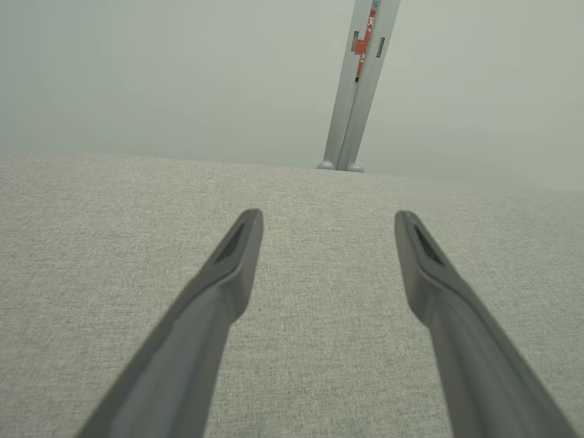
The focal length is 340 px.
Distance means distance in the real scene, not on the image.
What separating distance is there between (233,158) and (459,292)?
2.138 feet

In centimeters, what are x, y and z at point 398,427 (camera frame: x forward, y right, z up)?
(16.5, 5.3, -10.4)

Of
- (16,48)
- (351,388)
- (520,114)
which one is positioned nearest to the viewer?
(351,388)

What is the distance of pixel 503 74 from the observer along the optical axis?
0.64m

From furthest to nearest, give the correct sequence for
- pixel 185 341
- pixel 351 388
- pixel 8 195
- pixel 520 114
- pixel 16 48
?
pixel 520 114 > pixel 16 48 > pixel 8 195 > pixel 351 388 > pixel 185 341

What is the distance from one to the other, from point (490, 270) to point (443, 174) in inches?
21.77

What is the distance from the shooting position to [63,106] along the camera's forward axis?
1.967 ft

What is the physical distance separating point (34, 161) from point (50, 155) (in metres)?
0.02

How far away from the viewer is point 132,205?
283 mm

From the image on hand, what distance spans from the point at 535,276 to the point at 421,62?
492mm

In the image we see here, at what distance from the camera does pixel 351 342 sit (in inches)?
7.84

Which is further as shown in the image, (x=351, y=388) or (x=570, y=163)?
(x=570, y=163)

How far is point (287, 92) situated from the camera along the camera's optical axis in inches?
24.48

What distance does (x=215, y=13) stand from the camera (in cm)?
53.6

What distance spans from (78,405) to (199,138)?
562 mm

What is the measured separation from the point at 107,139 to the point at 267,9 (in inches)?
14.95

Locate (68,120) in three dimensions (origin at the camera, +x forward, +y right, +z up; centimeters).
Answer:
(61.4, -40.4, 17.9)

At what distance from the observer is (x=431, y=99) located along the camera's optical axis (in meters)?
0.65

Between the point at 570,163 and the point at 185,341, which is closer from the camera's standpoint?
the point at 185,341

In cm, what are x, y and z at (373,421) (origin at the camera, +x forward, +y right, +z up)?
(16.6, 4.1, -10.2)

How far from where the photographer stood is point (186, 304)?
72mm

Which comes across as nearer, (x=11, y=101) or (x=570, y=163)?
(x=11, y=101)

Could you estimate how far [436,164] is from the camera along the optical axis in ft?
2.44
